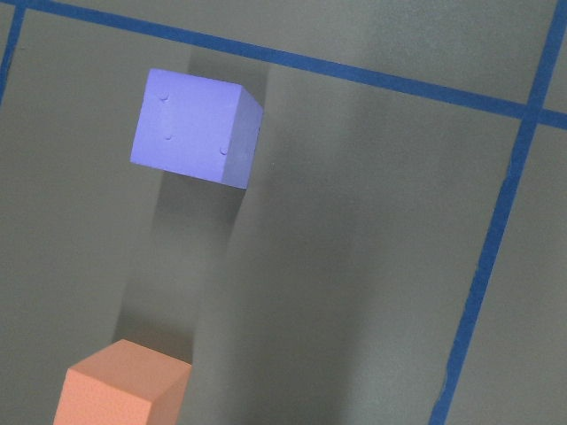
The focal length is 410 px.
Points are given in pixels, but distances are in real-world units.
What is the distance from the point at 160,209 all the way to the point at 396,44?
0.210 m

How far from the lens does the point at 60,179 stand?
32.7 centimetres

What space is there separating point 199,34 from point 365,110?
0.451ft

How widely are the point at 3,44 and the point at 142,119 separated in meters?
0.183

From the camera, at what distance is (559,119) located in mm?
270

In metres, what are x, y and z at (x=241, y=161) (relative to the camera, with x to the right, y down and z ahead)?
(-0.029, -0.034, 0.277)

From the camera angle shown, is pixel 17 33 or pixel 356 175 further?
pixel 17 33

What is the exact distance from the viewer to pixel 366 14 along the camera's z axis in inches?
11.40

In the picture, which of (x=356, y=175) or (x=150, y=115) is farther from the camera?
(x=356, y=175)

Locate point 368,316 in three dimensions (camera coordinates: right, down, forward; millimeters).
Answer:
(60, 75, 290)

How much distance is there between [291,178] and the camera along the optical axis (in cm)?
29.8

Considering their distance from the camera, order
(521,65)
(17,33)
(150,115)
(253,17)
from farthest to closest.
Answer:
(17,33), (253,17), (521,65), (150,115)

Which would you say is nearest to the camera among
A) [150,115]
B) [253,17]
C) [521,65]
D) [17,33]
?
[150,115]

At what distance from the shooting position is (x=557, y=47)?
0.270m

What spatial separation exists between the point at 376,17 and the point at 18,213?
318mm

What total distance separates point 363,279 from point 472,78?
0.157 metres

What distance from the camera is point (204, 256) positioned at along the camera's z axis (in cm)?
30.9

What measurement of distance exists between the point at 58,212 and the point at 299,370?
8.89 inches

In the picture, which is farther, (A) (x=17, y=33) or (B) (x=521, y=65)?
(A) (x=17, y=33)

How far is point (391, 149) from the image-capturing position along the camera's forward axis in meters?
0.287

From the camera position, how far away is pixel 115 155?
0.320 m

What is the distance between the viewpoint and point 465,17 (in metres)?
0.279

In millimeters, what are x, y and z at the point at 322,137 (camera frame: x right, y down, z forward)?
(28, -53, 295)
